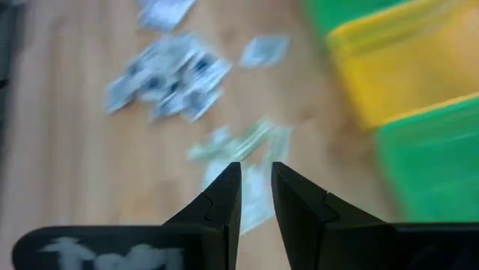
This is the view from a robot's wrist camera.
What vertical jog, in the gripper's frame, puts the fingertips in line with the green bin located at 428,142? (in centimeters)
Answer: Down by 4.1 centimetres.
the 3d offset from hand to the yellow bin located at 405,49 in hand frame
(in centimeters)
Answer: Right by 18.7 centimetres, up by 4.8 centimetres and forward by 20.8 centimetres.
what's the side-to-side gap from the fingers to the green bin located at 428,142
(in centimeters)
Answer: Right by 18.5 centimetres.
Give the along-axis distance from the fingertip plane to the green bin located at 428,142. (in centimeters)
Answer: About 13.4 centimetres.
